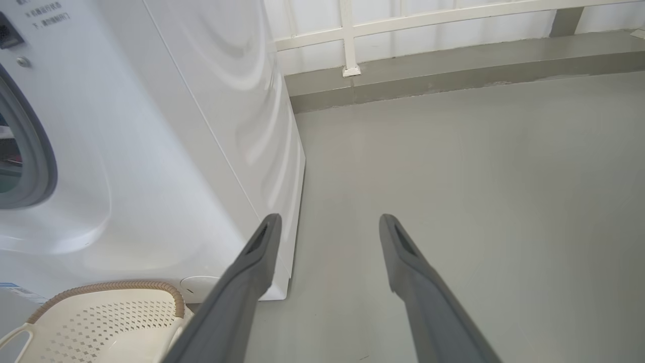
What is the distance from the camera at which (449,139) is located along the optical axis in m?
0.736

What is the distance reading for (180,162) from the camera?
226mm

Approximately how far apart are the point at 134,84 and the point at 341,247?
44.9 centimetres

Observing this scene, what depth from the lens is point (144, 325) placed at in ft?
1.541

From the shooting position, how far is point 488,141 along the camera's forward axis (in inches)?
27.27

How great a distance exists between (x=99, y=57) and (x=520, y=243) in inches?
25.28

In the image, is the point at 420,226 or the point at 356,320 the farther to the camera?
the point at 420,226

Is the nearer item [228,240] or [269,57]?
[228,240]

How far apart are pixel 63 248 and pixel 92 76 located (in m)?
0.318

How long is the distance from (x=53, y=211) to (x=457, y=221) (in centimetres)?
68.6

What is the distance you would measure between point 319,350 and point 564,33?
144.9 centimetres

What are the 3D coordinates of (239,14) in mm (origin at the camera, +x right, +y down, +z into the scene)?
(-124, -283, 362)

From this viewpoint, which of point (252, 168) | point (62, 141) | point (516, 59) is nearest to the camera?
point (62, 141)

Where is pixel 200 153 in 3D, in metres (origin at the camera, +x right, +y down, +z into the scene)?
(-0.118, -0.048, 0.240)

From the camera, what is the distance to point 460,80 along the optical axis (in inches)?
35.85

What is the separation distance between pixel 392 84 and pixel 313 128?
1.158ft

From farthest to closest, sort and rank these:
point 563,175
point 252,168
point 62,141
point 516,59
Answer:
point 516,59 > point 563,175 > point 252,168 > point 62,141

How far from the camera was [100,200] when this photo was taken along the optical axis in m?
0.285

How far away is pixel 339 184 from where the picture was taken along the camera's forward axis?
2.265 feet

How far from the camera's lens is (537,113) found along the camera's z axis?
738mm

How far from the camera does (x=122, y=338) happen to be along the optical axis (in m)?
0.475

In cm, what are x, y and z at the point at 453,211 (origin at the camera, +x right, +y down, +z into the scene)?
(29.5, 1.9, 55.1)

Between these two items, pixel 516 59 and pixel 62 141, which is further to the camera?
pixel 516 59
